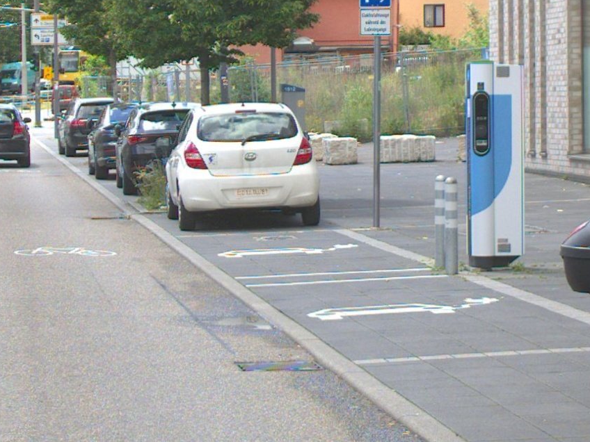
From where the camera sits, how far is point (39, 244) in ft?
86.4

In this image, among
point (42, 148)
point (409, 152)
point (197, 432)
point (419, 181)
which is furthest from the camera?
point (42, 148)

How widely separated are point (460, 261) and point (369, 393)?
8034 millimetres

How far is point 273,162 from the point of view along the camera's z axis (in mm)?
28138

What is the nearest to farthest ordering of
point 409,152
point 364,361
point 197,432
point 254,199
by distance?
point 197,432
point 364,361
point 254,199
point 409,152

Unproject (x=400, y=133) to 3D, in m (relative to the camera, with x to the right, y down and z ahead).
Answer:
(2.46, -2.04, 55.74)

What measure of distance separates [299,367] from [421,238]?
35.7ft

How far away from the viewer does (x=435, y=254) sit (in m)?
23.3

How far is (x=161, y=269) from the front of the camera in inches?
886

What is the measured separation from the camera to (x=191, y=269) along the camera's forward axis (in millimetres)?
22535

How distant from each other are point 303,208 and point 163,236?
6.08 ft

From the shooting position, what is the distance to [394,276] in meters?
20.7

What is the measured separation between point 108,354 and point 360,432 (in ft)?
12.6

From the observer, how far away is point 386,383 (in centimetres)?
1353

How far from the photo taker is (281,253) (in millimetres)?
24299

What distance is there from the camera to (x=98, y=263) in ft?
76.5

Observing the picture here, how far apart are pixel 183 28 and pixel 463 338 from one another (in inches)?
697

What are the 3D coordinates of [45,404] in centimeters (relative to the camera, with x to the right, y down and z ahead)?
(-133, 97, 1267)

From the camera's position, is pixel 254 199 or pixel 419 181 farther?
pixel 419 181

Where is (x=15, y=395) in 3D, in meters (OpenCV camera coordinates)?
(-1.53, 0.95, 13.05)

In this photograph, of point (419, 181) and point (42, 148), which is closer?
point (419, 181)

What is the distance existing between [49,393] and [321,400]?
1.49m
